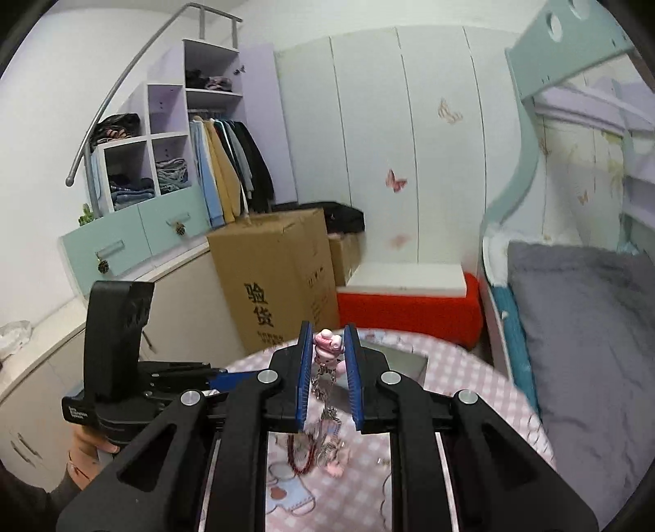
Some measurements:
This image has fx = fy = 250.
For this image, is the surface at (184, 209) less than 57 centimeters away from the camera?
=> no
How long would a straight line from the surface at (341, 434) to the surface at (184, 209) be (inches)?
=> 43.7 inches
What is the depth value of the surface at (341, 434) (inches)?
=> 11.1 inches
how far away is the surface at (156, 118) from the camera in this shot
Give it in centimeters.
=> 97.4 centimeters
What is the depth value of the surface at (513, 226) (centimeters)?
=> 111.2 centimeters
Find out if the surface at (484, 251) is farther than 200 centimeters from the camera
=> no
